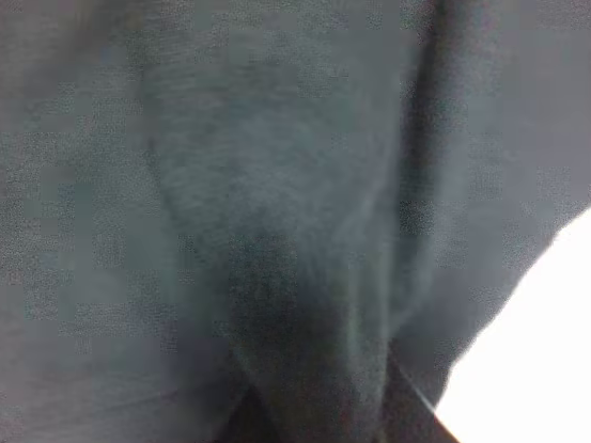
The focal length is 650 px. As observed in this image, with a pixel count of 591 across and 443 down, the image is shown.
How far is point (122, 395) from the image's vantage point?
4.45 inches

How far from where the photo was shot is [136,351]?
11.9cm

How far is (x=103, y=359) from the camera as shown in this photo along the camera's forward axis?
0.363 feet

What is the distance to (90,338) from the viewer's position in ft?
0.38

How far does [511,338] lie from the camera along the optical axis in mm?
150

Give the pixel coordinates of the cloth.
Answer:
(276, 174)
